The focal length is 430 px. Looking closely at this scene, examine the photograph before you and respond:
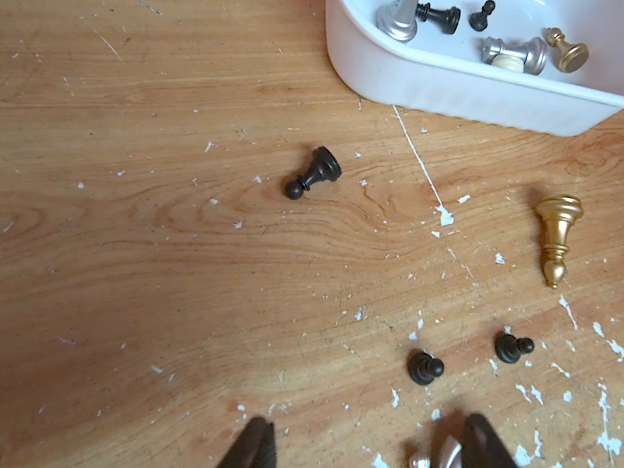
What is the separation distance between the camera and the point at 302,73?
279 millimetres

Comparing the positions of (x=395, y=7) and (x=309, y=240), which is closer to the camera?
(x=309, y=240)

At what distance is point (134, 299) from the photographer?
21.8 cm

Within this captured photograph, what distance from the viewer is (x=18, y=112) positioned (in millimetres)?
235

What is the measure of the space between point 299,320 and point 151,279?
0.246 feet

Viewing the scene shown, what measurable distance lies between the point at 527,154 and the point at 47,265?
0.993 ft

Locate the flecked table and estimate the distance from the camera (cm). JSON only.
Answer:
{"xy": [13, 222], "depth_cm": 21.8}

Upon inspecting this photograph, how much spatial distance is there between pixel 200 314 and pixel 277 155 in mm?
94

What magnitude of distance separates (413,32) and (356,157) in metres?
0.11

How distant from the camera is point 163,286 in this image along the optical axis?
0.22 meters

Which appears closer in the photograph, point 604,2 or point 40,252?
point 40,252

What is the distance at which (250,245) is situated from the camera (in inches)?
9.33

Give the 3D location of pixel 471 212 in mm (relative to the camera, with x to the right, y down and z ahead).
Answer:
(107, -14, 274)

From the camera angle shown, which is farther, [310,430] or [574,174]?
[574,174]

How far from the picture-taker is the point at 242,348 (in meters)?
0.22

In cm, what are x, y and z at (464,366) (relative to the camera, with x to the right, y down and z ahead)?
(8.8, 7.0, 24.1)

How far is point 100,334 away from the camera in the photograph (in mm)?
211

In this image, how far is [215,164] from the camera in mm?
247
